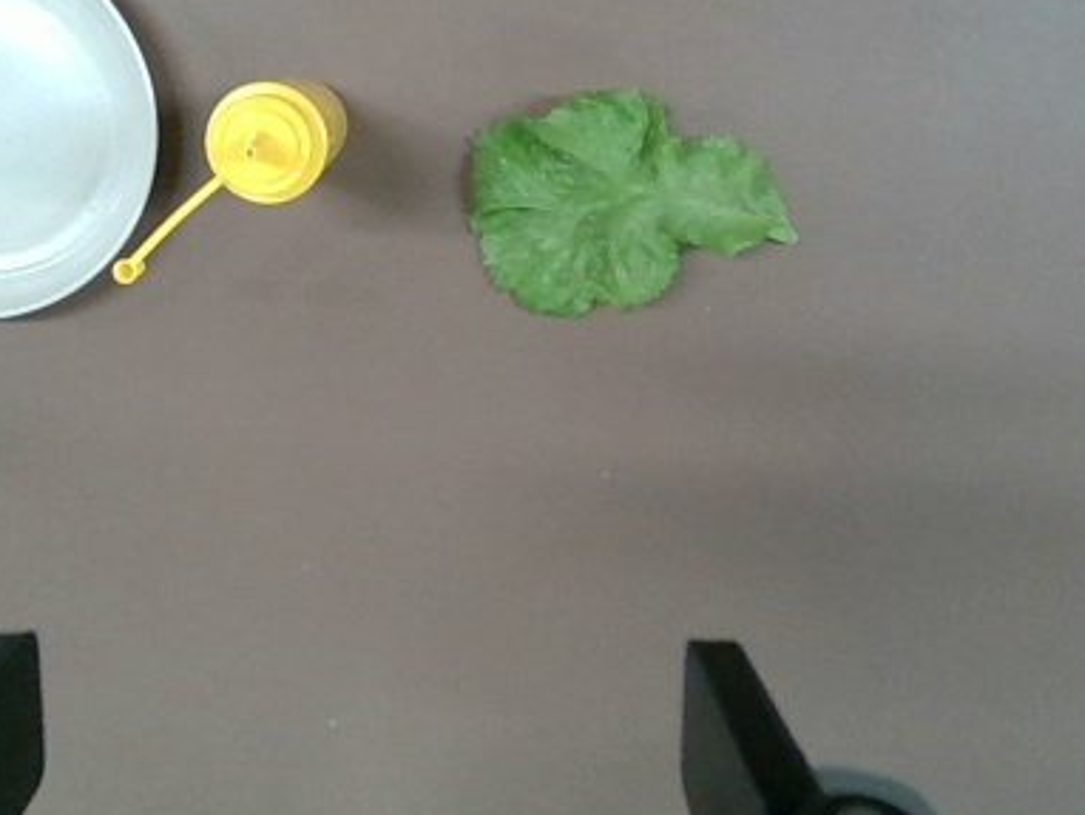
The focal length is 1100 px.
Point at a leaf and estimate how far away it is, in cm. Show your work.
Position in the image: (592, 197)
Endpoints: (481, 244), (746, 150)
Size in the image = √((746 − 481)² + (244 − 150)²) = 281 px
Actual size ≈ 14.4 cm
Depth = focal length × actual size ÷ size in the image = 1100 × 14.4 ÷ 281 = 56.4 cm
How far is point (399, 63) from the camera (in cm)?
56.2
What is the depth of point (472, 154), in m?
0.570
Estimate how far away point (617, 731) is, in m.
0.628
